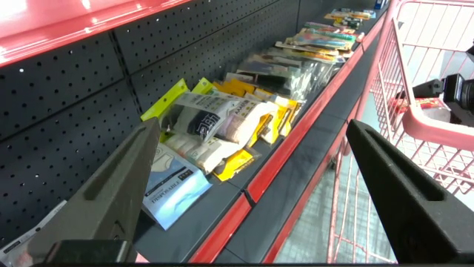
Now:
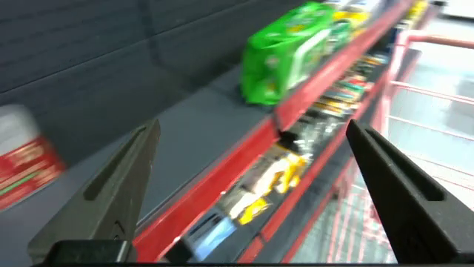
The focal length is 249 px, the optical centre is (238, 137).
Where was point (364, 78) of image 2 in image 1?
[353, 31]
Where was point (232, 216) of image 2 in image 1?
[206, 170]
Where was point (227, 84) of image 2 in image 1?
out of view
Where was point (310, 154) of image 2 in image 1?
[301, 101]
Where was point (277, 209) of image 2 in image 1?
[264, 164]
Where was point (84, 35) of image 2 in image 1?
out of view
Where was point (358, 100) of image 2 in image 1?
[349, 49]
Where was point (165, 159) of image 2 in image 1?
out of view
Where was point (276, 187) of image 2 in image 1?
[263, 136]
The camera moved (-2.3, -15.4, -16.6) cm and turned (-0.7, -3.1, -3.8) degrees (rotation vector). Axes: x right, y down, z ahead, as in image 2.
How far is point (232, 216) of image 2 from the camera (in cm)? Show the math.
Same point in image 1: (206, 170)
Lens distortion: small
With the camera's turn undone = (206, 170) rotated by (0.7, 3.1, 3.8) degrees = (218, 165)
Parallax in y = 165 - 216 = -51 px
Pixels from centre = 165 - 137 = 28 px
Depth = (focal length * move down - pixels from centre * move ahead) / parallax = (249 * (-15.4) - 28 * (-16.6)) / (-51) = (-3834.6 - (-464.8)) / (-51) = -3369.8 / (-51) = 66.1 cm
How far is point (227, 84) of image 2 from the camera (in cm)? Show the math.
Same point in image 1: out of view, so can't triangulate
Depth ≈ 43.6 cm
